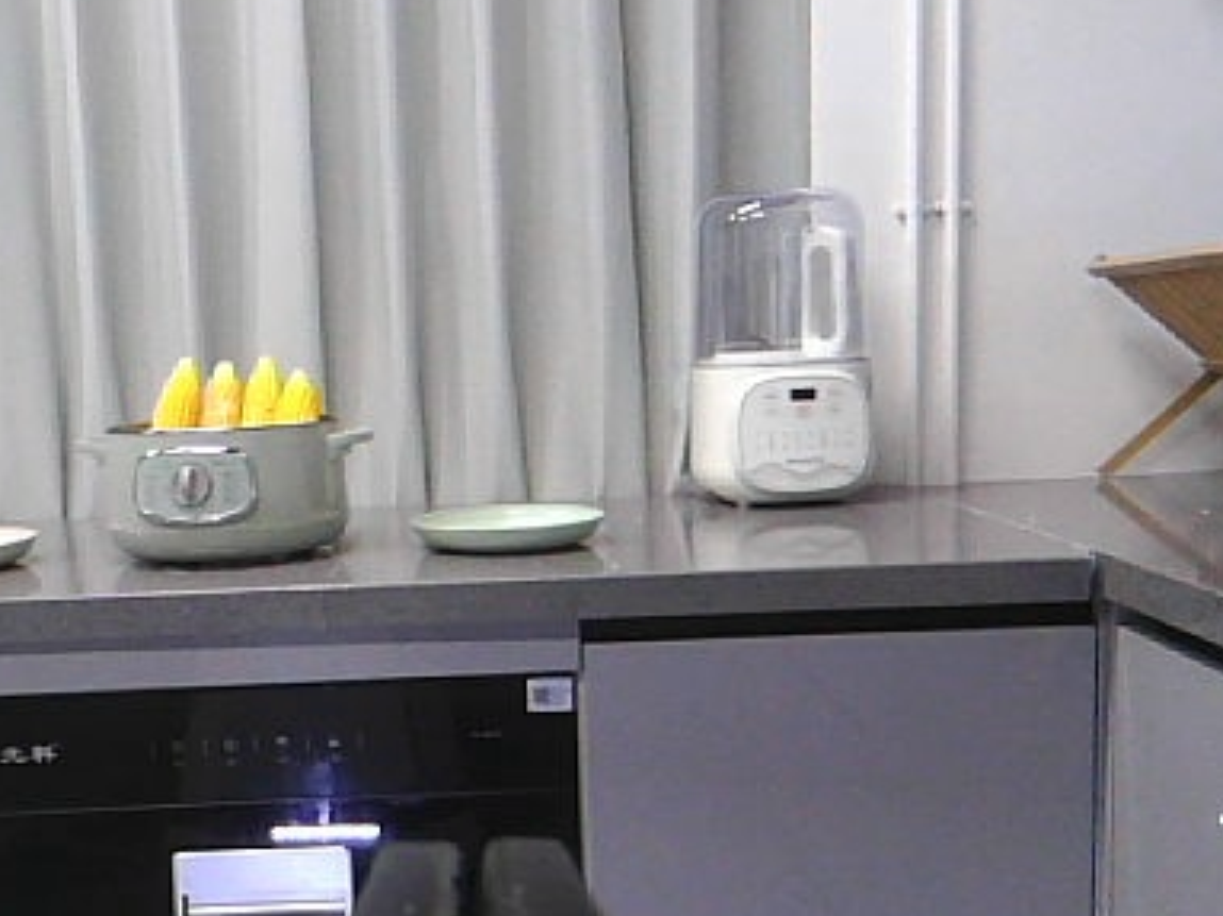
In reality, the pot is 12 cm wide.
In real life, the white blender is about 35 cm long.
The estimated length of the pot is 24 cm.
